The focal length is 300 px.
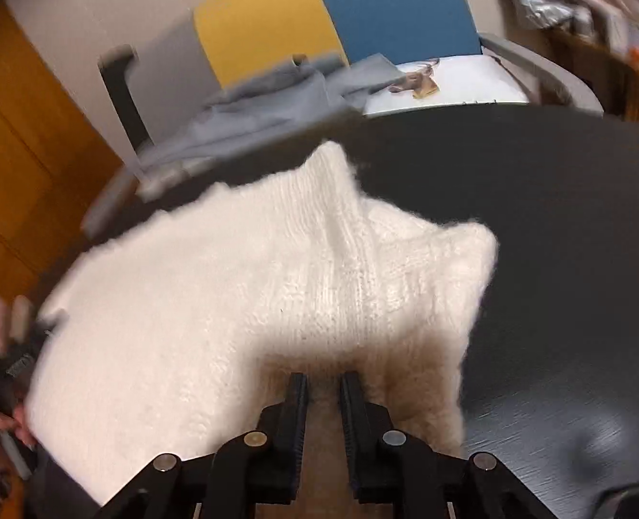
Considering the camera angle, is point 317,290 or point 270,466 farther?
point 317,290

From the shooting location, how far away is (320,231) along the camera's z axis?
177mm

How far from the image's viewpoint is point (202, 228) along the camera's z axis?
23.1 cm

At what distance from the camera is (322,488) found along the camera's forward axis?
3.33 inches

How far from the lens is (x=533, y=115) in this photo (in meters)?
0.21

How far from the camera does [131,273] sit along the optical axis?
237 mm

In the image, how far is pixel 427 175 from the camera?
0.19 metres

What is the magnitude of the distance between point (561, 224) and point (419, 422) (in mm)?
134

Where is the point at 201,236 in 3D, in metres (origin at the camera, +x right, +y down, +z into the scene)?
(-0.094, -0.021, 0.225)

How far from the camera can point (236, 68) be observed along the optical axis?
72.8cm

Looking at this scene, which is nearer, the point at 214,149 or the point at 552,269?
the point at 552,269

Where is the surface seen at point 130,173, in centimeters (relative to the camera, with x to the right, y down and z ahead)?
(-65.0, -32.6, 85.3)

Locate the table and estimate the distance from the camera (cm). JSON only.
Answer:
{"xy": [561, 232], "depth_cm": 12.3}

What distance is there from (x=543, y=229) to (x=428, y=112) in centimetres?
18.8

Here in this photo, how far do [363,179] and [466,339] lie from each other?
0.14 meters

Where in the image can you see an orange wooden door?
(10, 160)

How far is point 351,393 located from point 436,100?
579 millimetres

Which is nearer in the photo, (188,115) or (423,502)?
(423,502)

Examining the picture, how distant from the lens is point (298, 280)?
0.16m
